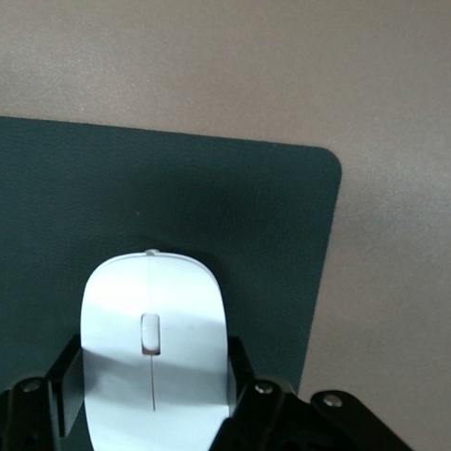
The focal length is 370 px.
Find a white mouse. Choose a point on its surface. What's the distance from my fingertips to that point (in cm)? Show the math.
Where the fingertips would meet: at (156, 367), depth ~ 16.4 cm
White mouse: at (154, 326), depth ~ 13.5 cm
Ahead = object depth - fingertip depth = 13.5 - 16.4 = -2.9 cm
Right of the fingertips ~ 0.1 cm
Down from the fingertips ~ -2.6 cm
Straight-line distance = sqrt(ahead**2 + right**2 + down**2) = sqrt((-2.9)**2 + 0.1**2 + (-2.6)**2) = 3.9 cm
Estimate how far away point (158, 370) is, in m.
0.137
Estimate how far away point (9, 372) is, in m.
0.179
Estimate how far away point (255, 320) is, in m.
0.169
